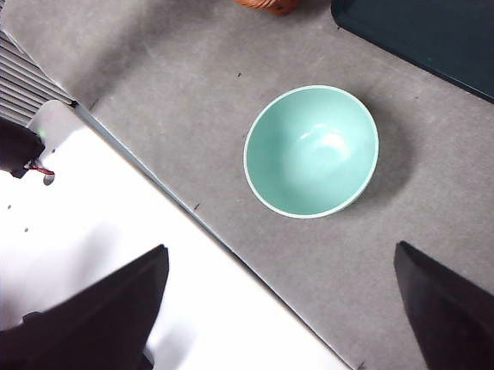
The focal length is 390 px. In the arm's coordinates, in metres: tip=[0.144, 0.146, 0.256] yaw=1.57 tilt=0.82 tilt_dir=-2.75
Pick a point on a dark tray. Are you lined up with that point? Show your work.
Dark tray: pixel (467, 19)
Where the gripper would land if lowered vertically: (387, 293)
Error right in the image ≈ 0.097 m
Error up in the image ≈ 0.248 m
Image right, in the arm's axes = (cos(yaw), sin(yaw)) = (cos(1.57), sin(1.57)) = (0.001, 1.000)
Image up, in the arm's axes = (-sin(yaw), cos(yaw)) = (-1.000, 0.001)
Move = error right × image right + error up × image up = 0.097 × (0.001, 1.000) + 0.248 × (-1.000, 0.001) = (-0.248, 0.097) m
New position = tip + move = (0.144, 0.146) + (-0.248, 0.097) = (-0.104, 0.243) m
Length of the move = √((-0.248)² + 0.097²) = 0.266 m
Lined up (within 0.02 m)? 0.266 ≥ 0.02, so no
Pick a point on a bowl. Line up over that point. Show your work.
Bowl: pixel (312, 142)
Where the gripper would land if lowered vertically: (387, 293)
Error right in the image ≈ -0.059 m
Error up in the image ≈ 0.144 m
Image right, in the arm's axes = (cos(yaw), sin(yaw)) = (cos(1.57), sin(1.57)) = (0.001, 1.000)
Image up, in the arm's axes = (-sin(yaw), cos(yaw)) = (-1.000, 0.001)
Move = error right × image right + error up × image up = -0.059 × (0.001, 1.000) + 0.144 × (-1.000, 0.001) = (-0.144, -0.059) m
New position = tip + move = (0.144, 0.146) + (-0.144, -0.059) = (0.000, 0.087) m
Length of the move = √((-0.144)² + (-0.059)²) = 0.156 m
Already lined up (within 0.02 m)? 0.156 ≥ 0.02, so no
